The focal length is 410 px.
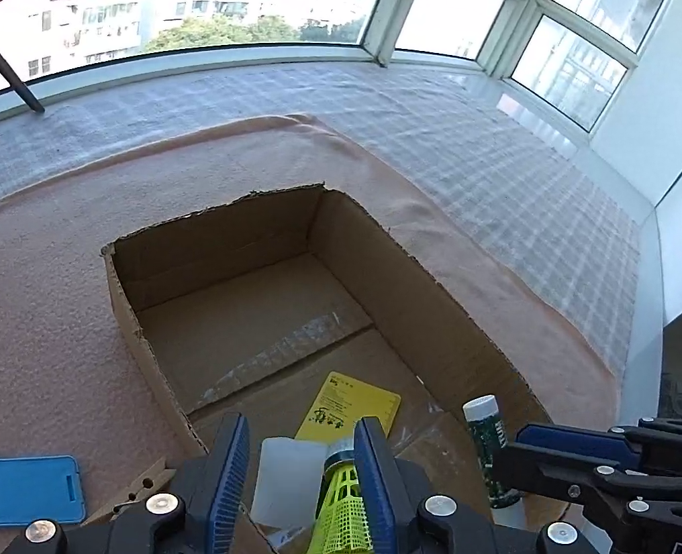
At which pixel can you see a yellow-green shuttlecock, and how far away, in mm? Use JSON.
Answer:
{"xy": [342, 530], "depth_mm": 147}

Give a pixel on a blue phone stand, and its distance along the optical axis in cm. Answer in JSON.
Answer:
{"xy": [13, 490], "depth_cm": 13.6}

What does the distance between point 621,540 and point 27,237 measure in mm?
384

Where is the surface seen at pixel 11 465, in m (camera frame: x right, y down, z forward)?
(-0.166, 0.092, 0.142)

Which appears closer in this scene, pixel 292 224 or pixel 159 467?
pixel 159 467

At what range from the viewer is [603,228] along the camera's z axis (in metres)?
0.672

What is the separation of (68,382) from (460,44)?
139.8cm

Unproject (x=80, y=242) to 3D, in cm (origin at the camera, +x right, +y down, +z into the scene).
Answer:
(-19.5, -3.0, 26.6)

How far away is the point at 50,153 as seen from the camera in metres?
0.327

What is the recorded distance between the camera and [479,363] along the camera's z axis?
9.67 inches

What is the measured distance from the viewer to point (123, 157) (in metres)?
0.344

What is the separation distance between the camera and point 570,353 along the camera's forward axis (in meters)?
0.367

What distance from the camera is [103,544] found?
2.22 inches

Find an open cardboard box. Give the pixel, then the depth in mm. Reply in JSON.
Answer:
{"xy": [121, 296], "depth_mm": 174}

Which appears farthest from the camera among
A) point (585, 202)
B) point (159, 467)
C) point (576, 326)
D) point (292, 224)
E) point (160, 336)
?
point (585, 202)

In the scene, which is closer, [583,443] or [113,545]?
[113,545]

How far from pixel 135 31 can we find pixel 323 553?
24.80 inches

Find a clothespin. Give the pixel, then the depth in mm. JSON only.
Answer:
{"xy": [139, 486], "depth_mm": 165}

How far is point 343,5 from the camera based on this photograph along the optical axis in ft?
2.336

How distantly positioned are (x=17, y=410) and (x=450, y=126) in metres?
0.732

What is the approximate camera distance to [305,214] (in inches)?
11.68

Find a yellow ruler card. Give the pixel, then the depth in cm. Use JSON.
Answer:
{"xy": [357, 406], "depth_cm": 24.5}
